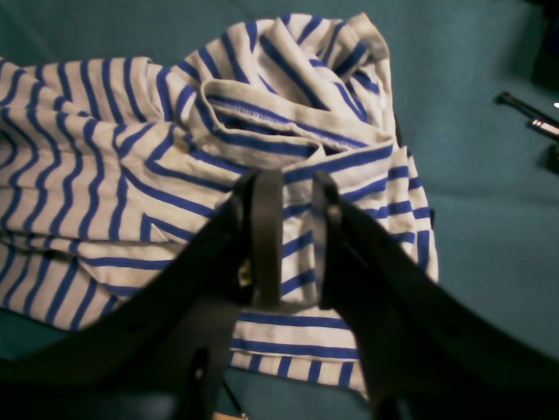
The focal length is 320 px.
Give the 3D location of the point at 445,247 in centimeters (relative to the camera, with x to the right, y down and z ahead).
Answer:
(10.3, 2.3, 19.2)

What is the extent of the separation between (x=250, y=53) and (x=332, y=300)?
0.141 m

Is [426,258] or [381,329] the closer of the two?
[381,329]

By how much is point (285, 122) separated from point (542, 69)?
0.537 feet

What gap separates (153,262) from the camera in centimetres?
20.3

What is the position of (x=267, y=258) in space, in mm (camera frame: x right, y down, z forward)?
(-3, 14, 94)

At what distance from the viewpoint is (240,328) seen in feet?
0.652

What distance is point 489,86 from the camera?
0.623 feet

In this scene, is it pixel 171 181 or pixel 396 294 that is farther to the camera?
pixel 171 181

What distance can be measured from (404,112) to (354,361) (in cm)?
15.5

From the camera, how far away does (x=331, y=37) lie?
17.7 cm

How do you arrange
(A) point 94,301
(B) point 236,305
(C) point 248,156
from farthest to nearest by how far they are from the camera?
1. (A) point 94,301
2. (C) point 248,156
3. (B) point 236,305

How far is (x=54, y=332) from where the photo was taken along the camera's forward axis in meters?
0.234

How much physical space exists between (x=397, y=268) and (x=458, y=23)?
0.198m

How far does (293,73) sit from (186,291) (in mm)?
137

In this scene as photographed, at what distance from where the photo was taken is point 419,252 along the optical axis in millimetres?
178

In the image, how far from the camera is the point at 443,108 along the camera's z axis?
0.635 feet

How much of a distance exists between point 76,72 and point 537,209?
0.307m

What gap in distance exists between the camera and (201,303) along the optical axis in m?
0.069

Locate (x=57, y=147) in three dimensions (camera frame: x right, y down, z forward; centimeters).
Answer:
(-14.3, -4.0, 21.2)

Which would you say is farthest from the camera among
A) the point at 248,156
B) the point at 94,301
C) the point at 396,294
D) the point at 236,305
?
the point at 94,301

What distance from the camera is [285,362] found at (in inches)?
7.74

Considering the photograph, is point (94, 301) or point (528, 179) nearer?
point (528, 179)
